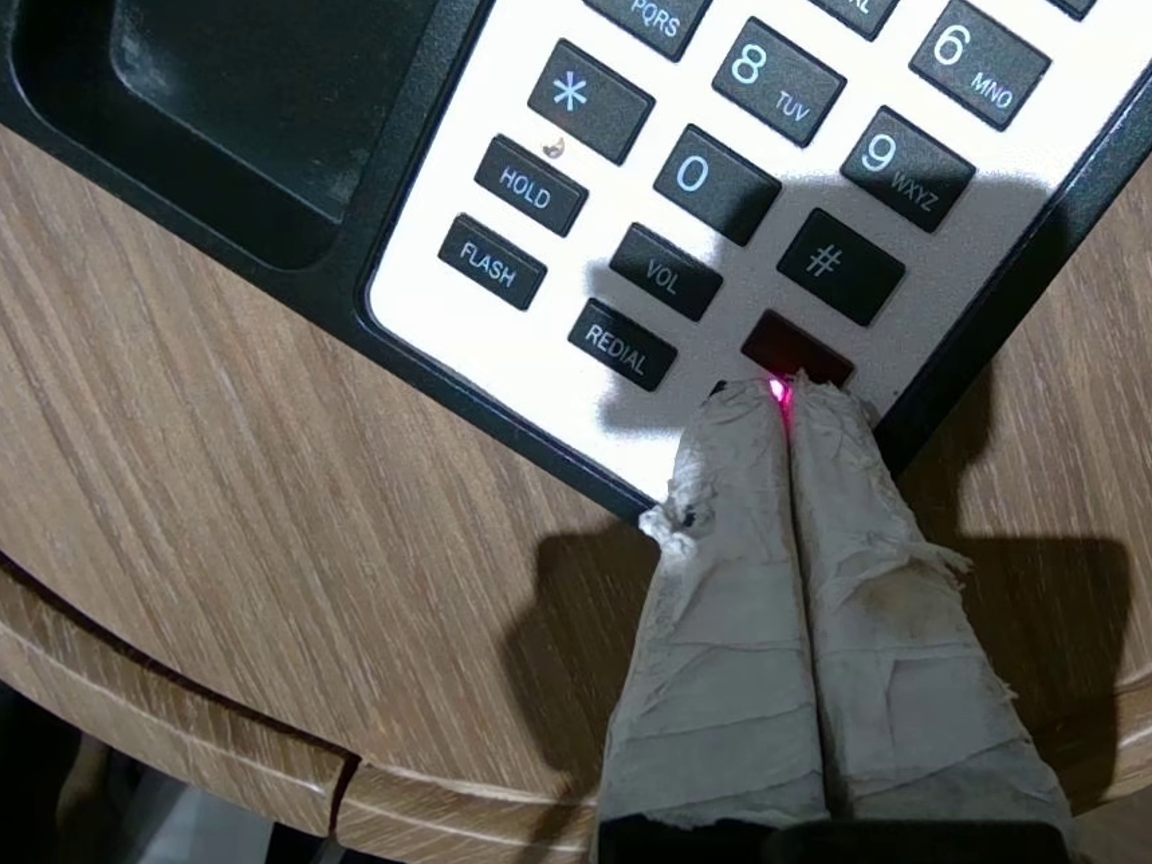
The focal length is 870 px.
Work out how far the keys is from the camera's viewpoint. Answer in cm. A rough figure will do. 11
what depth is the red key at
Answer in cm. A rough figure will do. 12
